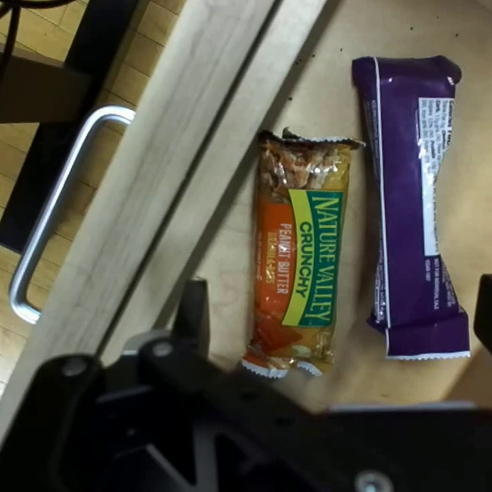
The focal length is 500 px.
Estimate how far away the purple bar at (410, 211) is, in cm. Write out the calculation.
True span ≈ 14.4 cm
Endpoints: (406, 58), (415, 359)
Span in the image = √((415 − 406)² + (359 − 58)²) = 301 px
Depth = focal length × true span / span in the image = 500 × 14.4 / 301 = 23.9 cm
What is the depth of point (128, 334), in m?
0.169
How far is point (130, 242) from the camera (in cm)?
14.6
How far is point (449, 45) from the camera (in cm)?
23.6
